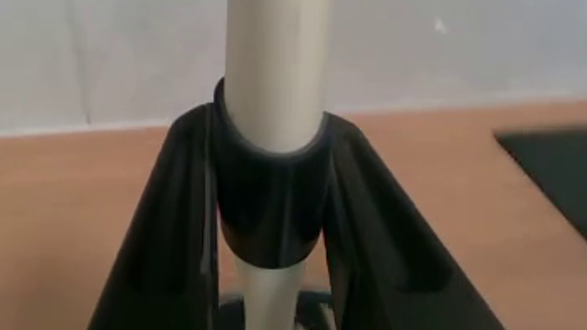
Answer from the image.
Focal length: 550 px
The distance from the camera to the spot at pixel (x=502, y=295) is 20.8in.
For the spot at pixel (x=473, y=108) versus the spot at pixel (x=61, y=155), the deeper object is the spot at pixel (x=473, y=108).
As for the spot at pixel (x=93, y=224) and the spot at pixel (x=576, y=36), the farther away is the spot at pixel (x=576, y=36).
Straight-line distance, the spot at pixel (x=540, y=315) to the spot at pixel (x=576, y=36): 19.4in.
